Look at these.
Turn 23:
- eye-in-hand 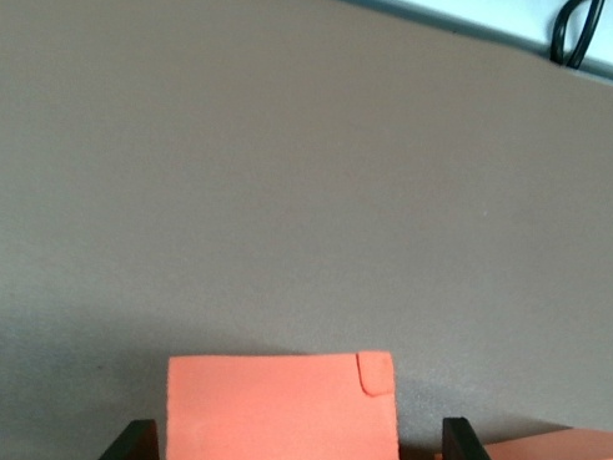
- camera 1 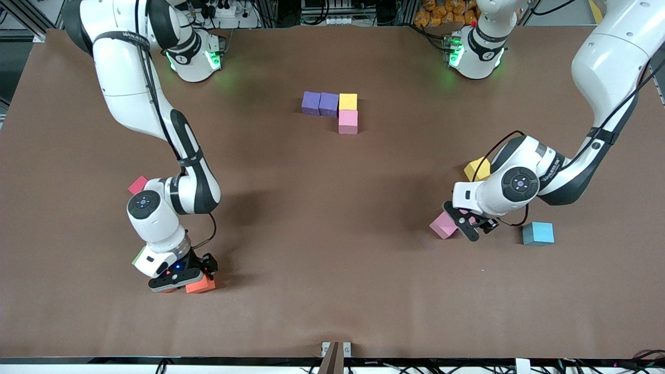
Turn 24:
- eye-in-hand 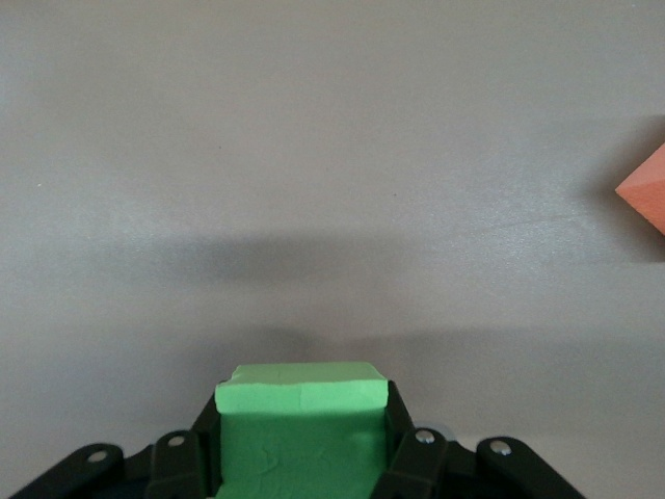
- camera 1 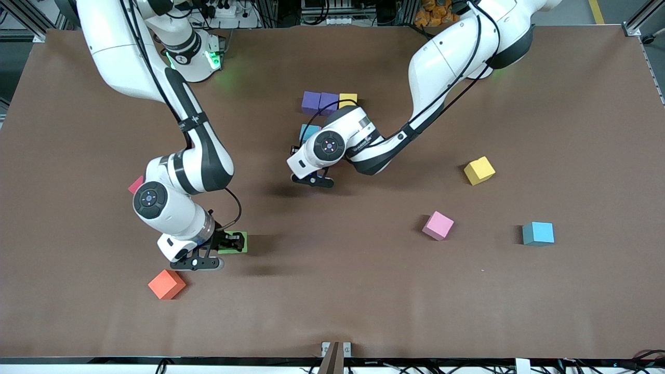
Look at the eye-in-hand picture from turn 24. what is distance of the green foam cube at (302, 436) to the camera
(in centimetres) 13 centimetres.
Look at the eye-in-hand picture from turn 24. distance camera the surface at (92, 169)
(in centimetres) 28 centimetres.
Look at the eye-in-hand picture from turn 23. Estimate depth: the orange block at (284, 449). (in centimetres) 12 centimetres.
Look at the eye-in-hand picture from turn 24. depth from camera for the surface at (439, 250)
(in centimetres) 25 centimetres.
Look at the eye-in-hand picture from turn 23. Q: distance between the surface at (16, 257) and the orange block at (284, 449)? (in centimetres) 14 centimetres.
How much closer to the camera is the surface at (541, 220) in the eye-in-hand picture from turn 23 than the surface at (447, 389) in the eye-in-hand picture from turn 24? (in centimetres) 3 centimetres.
